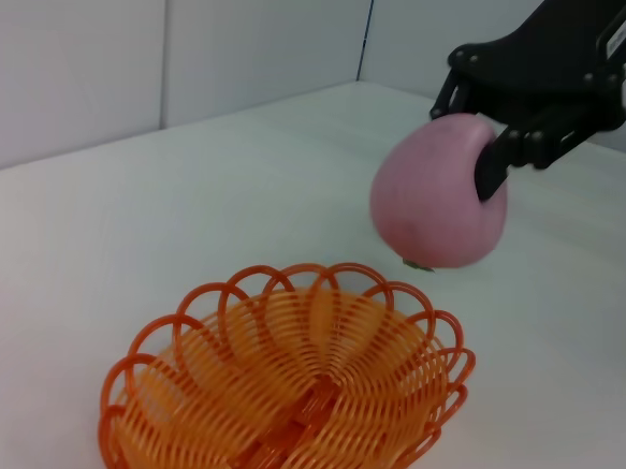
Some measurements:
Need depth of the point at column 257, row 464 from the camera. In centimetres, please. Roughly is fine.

25 cm

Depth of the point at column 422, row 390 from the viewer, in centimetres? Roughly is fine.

28 cm

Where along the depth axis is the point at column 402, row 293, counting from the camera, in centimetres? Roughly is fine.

39 cm

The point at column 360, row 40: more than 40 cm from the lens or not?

Yes

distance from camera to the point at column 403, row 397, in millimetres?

284 mm

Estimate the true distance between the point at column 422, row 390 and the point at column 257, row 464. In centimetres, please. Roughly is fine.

8 cm

